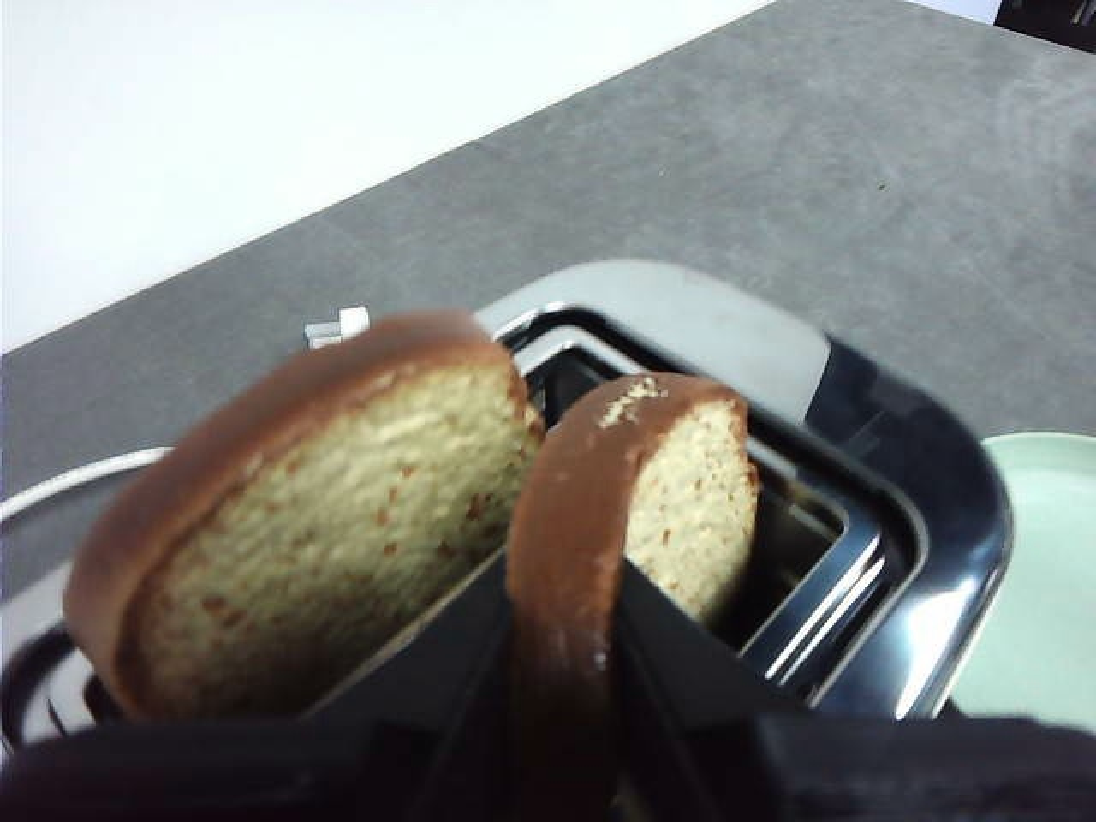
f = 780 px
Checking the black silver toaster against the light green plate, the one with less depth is the black silver toaster.
